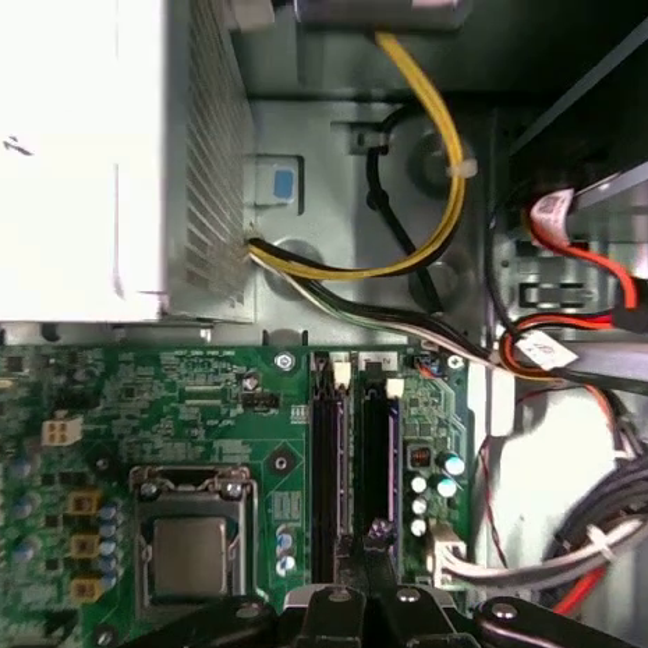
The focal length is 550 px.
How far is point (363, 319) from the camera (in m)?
0.232
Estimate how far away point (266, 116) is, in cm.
24.3
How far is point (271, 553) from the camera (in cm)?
23.5
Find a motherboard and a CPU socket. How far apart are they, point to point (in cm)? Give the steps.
Motherboard: pixel (84, 494), depth ≈ 22.4 cm
CPU socket: pixel (195, 512), depth ≈ 22.9 cm
Difference across the image ≈ 4.5 cm
Depth difference = 22.9 - 22.4 = 0.5 cm
Distance = √(difference across the image² + depth difference²) = √(4.5² + 0.5²) = 4.5 cm
